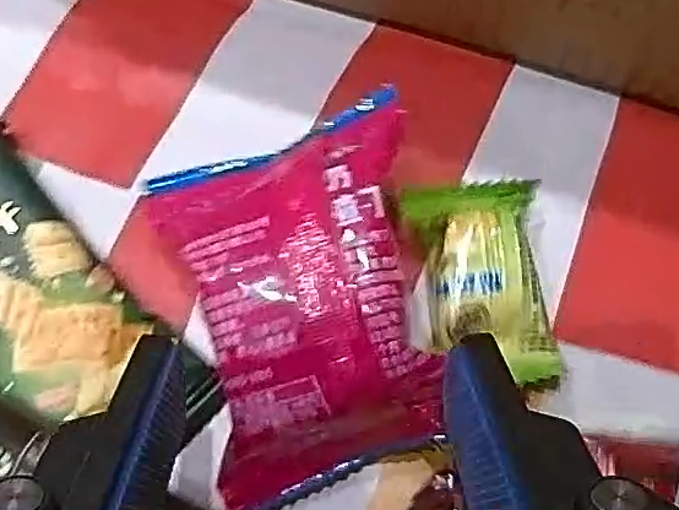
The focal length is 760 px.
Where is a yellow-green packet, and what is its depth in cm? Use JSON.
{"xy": [484, 282], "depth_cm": 14.8}
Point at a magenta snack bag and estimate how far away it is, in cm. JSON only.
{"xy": [287, 244], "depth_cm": 13.2}
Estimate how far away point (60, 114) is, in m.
0.182
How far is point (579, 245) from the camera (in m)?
0.166
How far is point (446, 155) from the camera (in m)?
0.178
